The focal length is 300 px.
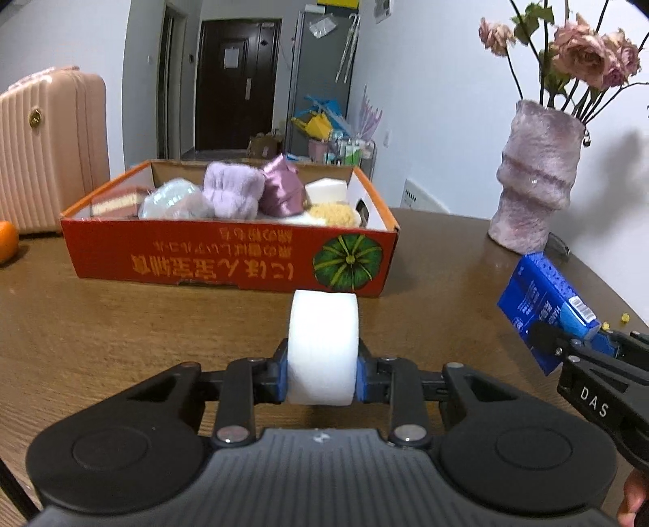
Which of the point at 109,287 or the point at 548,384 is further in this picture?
the point at 109,287

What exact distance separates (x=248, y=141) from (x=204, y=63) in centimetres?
146.0

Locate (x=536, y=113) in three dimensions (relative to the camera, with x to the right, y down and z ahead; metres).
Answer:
(0.307, -0.227, 0.311)

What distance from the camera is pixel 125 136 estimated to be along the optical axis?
2.028 m

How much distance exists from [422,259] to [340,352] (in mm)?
265

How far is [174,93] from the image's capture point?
2.946 meters

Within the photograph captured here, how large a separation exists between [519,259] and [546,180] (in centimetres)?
13.1

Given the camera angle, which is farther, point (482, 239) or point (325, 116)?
point (325, 116)

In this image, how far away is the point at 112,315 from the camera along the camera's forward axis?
21.5 centimetres

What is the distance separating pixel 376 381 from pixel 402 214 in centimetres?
41.9

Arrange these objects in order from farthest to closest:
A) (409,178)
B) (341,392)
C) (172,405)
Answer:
(409,178)
(341,392)
(172,405)

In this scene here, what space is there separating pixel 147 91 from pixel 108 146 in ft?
2.506

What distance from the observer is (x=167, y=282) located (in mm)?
258

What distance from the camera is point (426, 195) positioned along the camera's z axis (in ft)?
3.803

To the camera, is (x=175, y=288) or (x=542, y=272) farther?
(x=175, y=288)

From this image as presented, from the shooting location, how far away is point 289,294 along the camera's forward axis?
10.73 inches

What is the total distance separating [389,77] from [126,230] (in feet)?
5.974

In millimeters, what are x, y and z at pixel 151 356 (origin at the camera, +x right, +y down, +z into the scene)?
(-125, 62, 189)

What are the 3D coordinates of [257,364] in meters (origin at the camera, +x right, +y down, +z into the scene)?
(-0.023, 0.033, 0.102)

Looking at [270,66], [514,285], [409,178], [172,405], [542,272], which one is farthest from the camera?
[270,66]

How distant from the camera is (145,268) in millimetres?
247

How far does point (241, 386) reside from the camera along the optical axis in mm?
83

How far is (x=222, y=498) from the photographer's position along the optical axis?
0.039m
